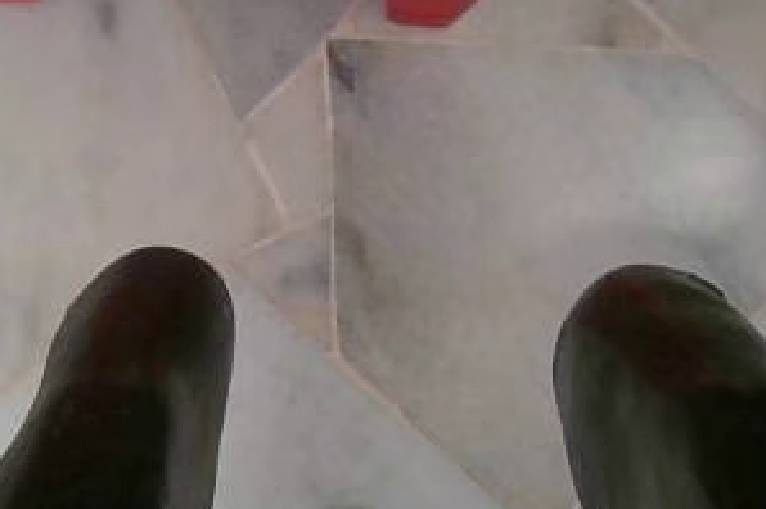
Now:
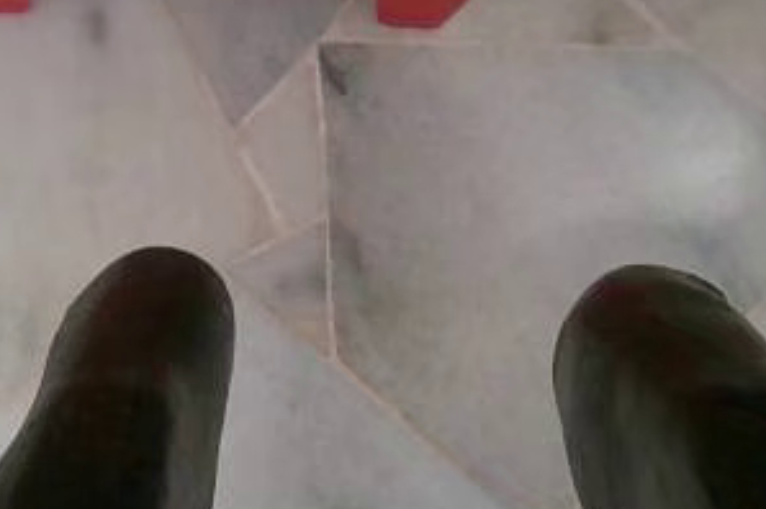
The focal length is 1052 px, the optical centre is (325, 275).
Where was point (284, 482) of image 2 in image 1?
[283, 475]
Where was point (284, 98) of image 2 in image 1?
[291, 93]
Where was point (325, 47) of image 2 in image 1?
[334, 43]
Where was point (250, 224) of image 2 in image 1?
[255, 218]
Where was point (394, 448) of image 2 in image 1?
[394, 444]
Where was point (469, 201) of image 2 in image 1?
[474, 200]
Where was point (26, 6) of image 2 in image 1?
out of view
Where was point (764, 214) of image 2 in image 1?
out of view
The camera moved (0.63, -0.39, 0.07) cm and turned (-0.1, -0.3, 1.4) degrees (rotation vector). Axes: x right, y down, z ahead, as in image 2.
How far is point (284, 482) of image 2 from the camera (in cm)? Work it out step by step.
Match in image 1: (283, 475)
Lens distortion: small
Corrected for the turn = (283, 475) rotated by (0.1, 0.3, -1.4) degrees = (293, 474)
Disparity in x = 293 − 284 = 9 px, too small to triangulate
Depth by eye ≈ 64.3 cm
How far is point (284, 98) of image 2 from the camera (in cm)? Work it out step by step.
Match in image 1: (291, 93)
Lens distortion: small
Corrected for the turn = (291, 93) rotated by (0.1, 0.3, -1.4) degrees = (292, 92)
Disparity in x = 292 − 284 = 8 px, too small to triangulate
Depth by eye ≈ 68.1 cm
